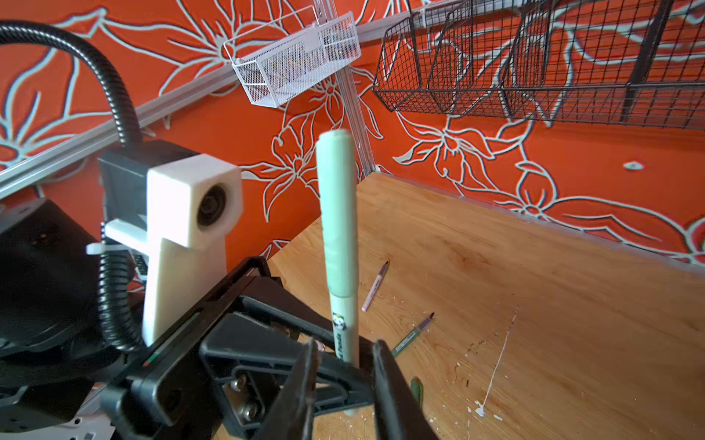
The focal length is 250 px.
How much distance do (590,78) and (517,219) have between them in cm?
26.9

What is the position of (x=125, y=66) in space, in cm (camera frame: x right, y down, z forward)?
(-40.5, -25.3, 45.5)

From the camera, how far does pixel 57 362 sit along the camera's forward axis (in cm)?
14.5

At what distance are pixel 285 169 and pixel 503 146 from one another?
546mm

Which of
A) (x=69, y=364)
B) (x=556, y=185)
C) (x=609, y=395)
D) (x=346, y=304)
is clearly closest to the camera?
(x=346, y=304)

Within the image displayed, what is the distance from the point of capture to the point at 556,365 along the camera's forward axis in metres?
0.349

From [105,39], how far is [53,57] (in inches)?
3.17

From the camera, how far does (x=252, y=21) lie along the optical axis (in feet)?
1.839

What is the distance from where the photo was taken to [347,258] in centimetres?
8.9

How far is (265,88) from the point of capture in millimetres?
491

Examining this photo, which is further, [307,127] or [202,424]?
[307,127]

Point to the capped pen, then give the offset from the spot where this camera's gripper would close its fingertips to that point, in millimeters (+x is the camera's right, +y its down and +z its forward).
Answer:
(346,323), offset (2, -8, 7)

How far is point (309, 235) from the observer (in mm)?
730

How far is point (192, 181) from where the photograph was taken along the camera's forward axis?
9.4 cm

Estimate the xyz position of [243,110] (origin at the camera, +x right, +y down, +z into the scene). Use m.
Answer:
(-0.247, -0.234, 0.602)

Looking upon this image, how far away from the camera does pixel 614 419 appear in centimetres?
29.7

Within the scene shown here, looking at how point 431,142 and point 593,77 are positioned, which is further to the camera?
point 431,142
